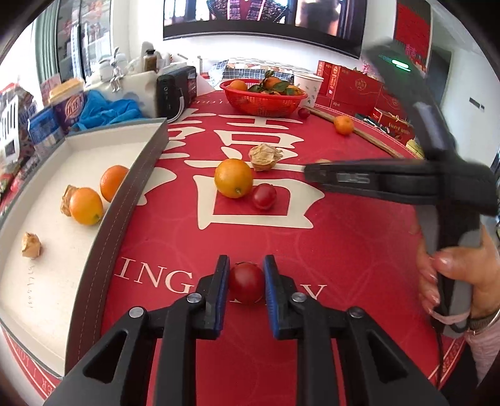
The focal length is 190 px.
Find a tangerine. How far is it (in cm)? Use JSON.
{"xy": [233, 178], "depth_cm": 15.3}
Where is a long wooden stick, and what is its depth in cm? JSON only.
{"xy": [328, 117], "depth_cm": 34.5}
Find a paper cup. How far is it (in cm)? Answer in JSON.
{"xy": [308, 82], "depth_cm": 33.8}
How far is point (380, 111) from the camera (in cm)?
104.3
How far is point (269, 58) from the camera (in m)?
1.36
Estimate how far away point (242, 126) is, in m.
0.28
